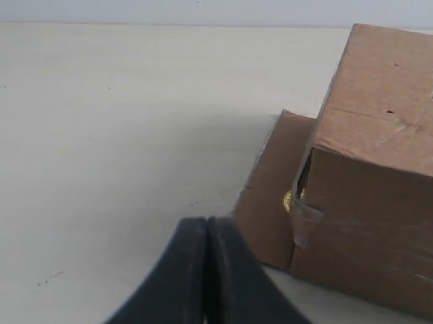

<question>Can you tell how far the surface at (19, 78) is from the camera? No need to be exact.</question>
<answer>53 cm</answer>
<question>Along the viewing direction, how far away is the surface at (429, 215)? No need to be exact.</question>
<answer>26 cm</answer>
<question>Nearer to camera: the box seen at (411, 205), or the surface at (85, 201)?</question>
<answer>the box seen at (411, 205)</answer>
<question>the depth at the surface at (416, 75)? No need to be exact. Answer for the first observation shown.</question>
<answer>34 cm</answer>
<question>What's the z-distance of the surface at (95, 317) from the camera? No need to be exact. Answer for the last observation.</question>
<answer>31 cm</answer>
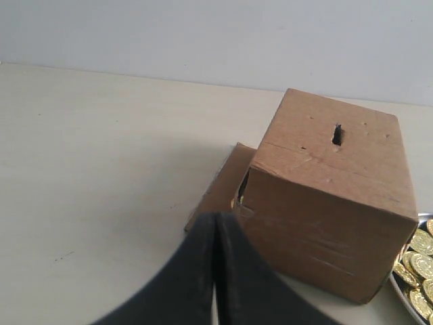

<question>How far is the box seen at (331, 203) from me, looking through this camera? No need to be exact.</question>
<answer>26 cm</answer>
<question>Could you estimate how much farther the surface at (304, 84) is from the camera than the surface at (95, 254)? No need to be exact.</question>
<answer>37 cm</answer>
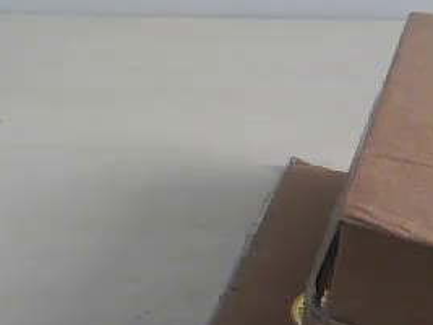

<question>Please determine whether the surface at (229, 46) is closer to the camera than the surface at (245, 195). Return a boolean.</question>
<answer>false</answer>
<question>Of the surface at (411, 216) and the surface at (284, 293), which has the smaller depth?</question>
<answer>the surface at (411, 216)</answer>
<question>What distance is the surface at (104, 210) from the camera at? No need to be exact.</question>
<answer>44 cm</answer>
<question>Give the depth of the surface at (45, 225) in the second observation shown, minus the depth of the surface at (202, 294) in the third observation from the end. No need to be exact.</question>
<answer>24 cm</answer>
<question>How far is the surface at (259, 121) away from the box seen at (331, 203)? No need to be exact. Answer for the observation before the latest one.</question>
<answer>32 cm</answer>
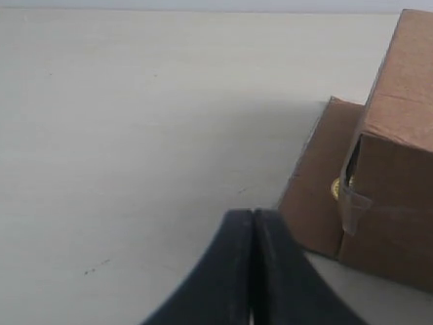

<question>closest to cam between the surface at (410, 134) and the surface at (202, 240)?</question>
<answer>the surface at (410, 134)</answer>
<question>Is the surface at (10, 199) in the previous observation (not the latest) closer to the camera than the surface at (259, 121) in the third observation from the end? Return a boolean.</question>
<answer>true</answer>
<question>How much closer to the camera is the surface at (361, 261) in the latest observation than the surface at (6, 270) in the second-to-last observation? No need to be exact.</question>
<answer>8 cm</answer>
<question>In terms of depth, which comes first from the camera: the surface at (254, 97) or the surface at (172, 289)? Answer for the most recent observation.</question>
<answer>the surface at (172, 289)</answer>
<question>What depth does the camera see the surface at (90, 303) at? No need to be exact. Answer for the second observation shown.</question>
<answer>28 cm</answer>
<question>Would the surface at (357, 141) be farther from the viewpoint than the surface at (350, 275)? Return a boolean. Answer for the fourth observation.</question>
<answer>false</answer>
